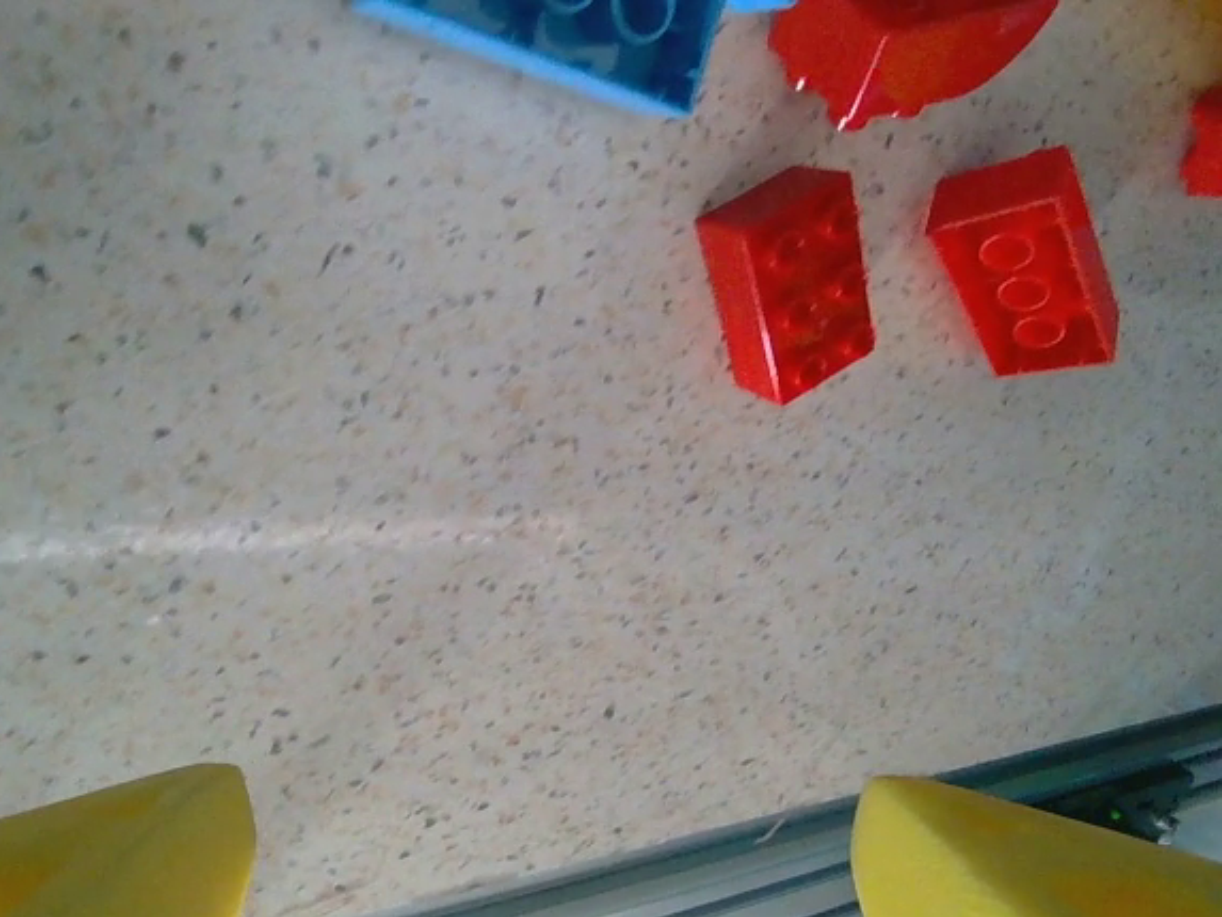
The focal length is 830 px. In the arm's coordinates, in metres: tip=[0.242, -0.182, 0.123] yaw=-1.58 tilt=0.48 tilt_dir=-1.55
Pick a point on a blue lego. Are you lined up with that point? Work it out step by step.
Blue lego: pixel (636, 54)
Spot straight below the gripper: (318, 465)
Offset right in the image ≈ 0.063 m
Offset up in the image ≈ 0.080 m
Image right, in the arm's axes = (cos(yaw), sin(yaw)) = (cos(-1.58), sin(-1.58)) = (-0.009, -1.000)
Image up, in the arm's axes = (-sin(yaw), cos(yaw)) = (1.000, -0.009)
Move = offset right * image right + offset up * image up = 0.063 * (-0.009, -1.000) + 0.080 * (1.000, -0.009) = (0.079, -0.064) m
Target = tip + move = (0.242, -0.182) + (0.079, -0.064) = (0.321, -0.246) m
Length of the move = sqrt(0.079^2 + (-0.064)^2) = 0.102 m
Lined up (within 0.02 m)? 0.102 >= 0.02, so no
